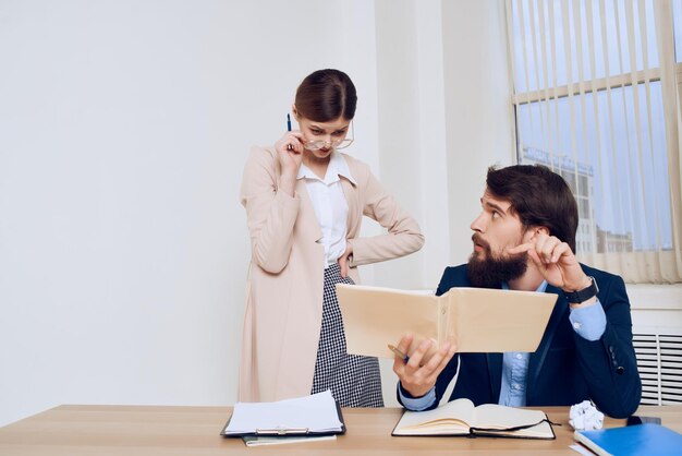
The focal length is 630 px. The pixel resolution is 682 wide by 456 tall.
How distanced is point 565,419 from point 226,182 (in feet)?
6.46

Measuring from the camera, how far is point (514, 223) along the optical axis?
5.80ft

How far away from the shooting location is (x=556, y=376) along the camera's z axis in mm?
1582

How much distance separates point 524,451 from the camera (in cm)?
114

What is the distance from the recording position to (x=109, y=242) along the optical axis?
2402 millimetres

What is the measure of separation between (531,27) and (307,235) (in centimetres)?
247

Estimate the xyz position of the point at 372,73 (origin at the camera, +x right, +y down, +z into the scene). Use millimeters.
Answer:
(169, -841, 3449)

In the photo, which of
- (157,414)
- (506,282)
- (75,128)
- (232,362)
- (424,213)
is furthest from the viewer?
(424,213)

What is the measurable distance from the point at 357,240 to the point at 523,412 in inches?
38.2

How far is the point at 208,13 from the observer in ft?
9.44

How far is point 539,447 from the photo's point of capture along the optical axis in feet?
3.83

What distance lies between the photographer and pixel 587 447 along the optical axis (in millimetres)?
1156

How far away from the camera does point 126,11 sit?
2.50 metres

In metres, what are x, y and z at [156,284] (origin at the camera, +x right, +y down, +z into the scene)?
(-0.75, 0.23, 2.58)

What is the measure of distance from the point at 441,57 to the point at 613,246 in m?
1.48

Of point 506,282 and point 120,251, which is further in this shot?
point 120,251

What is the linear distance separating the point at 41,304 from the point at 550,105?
289cm

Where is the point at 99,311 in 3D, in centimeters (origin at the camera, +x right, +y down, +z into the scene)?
(-90, 31, 237)

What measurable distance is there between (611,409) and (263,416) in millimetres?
758

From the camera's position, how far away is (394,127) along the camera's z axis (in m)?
3.60

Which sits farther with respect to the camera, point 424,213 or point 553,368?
point 424,213

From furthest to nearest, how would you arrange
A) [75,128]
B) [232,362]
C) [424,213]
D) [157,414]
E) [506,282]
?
[424,213]
[232,362]
[75,128]
[506,282]
[157,414]

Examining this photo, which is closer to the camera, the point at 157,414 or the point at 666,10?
the point at 157,414
